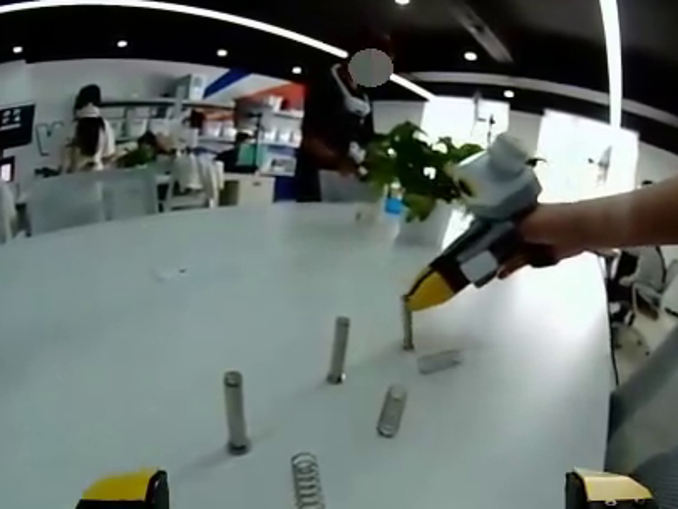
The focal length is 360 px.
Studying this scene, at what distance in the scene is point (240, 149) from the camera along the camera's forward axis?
4081 millimetres

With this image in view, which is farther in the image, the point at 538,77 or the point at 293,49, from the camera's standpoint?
the point at 293,49

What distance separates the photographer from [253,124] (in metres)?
3.961

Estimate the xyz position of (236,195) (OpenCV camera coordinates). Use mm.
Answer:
(-933, -571, 3154)

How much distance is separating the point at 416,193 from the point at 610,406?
676mm

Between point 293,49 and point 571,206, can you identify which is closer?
point 571,206

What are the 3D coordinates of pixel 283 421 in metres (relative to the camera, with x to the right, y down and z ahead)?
(-0.041, 0.118, 0.232)

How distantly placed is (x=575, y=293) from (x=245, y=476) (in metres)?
0.832

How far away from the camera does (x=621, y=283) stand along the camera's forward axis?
239.7 cm

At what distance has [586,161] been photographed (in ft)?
11.599

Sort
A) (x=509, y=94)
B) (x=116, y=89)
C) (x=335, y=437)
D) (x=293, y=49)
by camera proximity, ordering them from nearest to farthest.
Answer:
1. (x=335, y=437)
2. (x=116, y=89)
3. (x=509, y=94)
4. (x=293, y=49)

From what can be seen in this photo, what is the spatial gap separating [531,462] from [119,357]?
0.367m

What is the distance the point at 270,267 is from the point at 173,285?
0.173m

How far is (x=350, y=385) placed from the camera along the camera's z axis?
0.935 feet

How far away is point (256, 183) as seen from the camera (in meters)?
3.344

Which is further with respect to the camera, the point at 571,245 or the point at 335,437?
the point at 571,245

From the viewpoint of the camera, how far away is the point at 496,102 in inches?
168.69

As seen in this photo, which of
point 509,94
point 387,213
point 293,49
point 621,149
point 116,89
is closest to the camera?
point 387,213

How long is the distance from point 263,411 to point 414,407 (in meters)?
0.121

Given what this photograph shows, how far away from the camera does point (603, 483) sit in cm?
6.8

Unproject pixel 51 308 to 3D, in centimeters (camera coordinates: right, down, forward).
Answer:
(-37.7, 4.8, 34.6)

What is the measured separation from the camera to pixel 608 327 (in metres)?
0.527

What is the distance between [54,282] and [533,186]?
25.76 inches
